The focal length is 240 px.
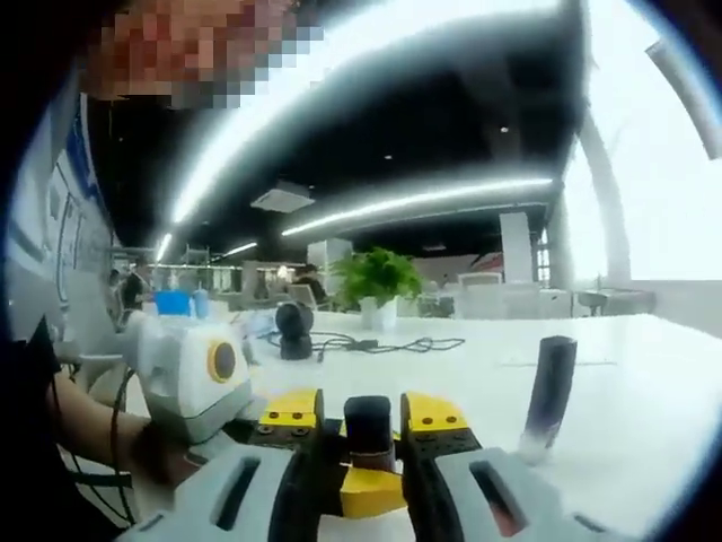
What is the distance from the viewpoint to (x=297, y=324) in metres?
0.538

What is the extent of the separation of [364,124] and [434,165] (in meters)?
1.250

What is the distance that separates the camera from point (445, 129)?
225.7 cm

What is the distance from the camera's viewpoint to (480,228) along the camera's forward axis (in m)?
4.907

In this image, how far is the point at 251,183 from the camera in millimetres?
3152

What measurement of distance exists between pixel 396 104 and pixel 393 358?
7.741ft

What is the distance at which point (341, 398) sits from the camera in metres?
0.335

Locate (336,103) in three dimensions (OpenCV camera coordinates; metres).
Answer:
(-0.335, -1.709, 1.877)

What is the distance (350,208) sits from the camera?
14.070ft

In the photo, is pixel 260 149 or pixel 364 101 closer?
pixel 364 101

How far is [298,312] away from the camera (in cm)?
54.0

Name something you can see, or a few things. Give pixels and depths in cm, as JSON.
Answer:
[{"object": "tube", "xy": [549, 395], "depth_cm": 13.9}, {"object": "potted plant", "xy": [375, 280], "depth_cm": 84.3}, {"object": "dark cap", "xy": [369, 424], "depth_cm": 8.7}]

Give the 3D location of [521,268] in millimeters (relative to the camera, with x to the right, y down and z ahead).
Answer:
(3156, -202, 4309)

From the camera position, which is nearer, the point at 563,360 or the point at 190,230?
the point at 563,360

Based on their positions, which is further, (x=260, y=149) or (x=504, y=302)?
(x=260, y=149)

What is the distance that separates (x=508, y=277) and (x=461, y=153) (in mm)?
2930

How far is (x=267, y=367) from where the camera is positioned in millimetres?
456

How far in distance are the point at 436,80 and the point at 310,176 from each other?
2.243 metres
